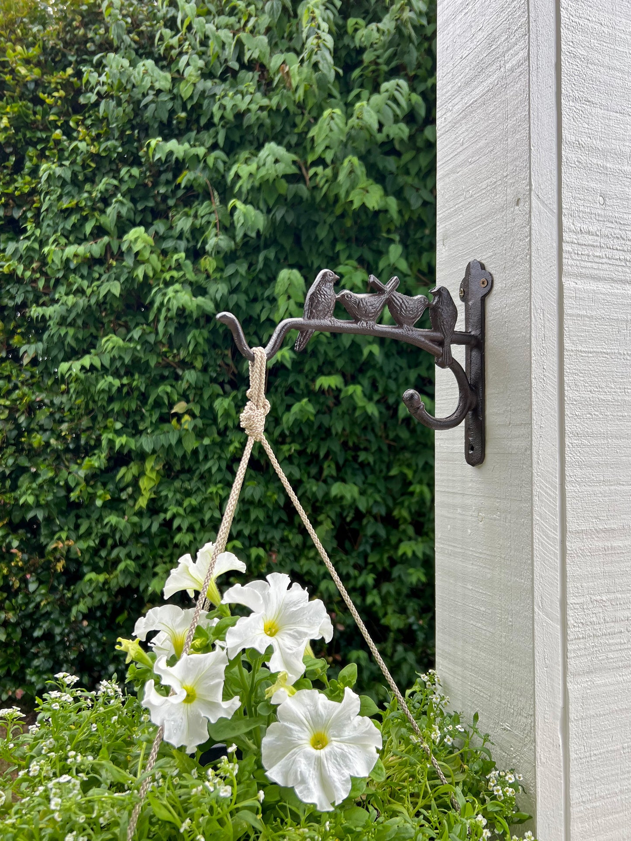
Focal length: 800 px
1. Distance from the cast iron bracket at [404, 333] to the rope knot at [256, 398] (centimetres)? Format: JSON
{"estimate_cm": 16}
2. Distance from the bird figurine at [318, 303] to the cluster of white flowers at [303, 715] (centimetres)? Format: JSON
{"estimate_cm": 33}
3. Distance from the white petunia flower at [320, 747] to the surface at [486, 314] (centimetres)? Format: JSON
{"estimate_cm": 42}
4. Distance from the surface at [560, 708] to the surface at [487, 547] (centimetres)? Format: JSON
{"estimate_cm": 15}
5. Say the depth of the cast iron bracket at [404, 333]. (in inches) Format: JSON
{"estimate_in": 28}
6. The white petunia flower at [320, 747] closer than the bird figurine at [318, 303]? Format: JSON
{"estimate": true}
